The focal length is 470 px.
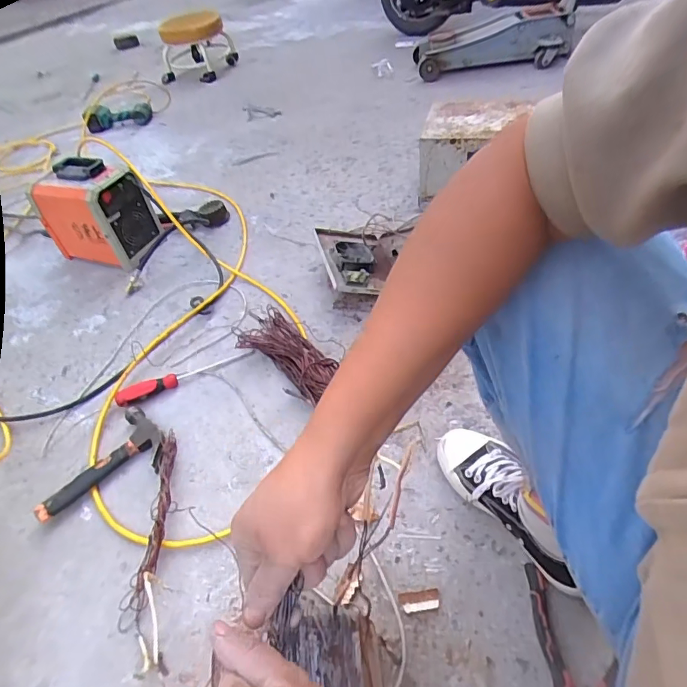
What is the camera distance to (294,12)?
2.128 meters

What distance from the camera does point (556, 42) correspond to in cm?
156.7

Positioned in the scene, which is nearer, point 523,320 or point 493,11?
point 523,320

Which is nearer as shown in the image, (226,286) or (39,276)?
(226,286)

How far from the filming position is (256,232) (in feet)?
3.789

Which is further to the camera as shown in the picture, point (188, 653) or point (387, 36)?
point (387, 36)

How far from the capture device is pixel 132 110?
1.653 metres

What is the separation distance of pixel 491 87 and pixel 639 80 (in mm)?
1787

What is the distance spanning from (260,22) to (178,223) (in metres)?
1.707

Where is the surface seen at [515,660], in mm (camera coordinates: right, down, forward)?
(189, 349, 516)

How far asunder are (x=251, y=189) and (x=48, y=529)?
37.76 inches

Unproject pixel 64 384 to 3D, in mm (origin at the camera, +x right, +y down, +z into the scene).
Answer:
(-511, 75, 858)

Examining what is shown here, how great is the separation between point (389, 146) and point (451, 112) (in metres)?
0.301

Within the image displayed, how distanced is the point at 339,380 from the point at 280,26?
7.629 ft

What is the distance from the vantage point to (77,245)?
1.090m

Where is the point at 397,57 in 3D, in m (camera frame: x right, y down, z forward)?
(0.228, -1.201, 1.940)

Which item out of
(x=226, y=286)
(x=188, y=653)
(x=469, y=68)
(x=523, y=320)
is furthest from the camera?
(x=469, y=68)

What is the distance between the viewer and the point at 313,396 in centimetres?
73.2

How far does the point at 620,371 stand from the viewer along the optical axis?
0.323 meters

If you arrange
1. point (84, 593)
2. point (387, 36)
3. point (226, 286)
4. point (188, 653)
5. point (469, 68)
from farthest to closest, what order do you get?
1. point (387, 36)
2. point (469, 68)
3. point (226, 286)
4. point (84, 593)
5. point (188, 653)

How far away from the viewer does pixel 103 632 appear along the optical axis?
58.0cm

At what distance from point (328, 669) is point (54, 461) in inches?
22.49

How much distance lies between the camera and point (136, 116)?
1.609 m
